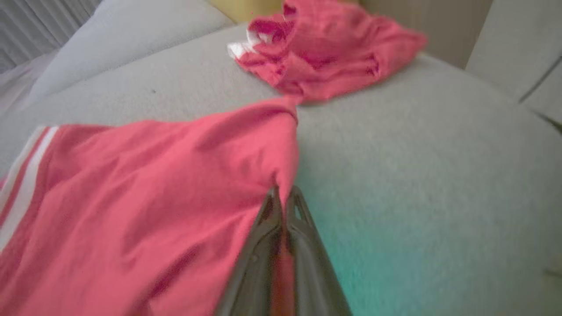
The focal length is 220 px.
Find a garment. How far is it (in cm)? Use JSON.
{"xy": [322, 49], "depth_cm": 19.1}
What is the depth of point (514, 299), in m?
0.090
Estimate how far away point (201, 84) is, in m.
0.238
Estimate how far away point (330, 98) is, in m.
0.191
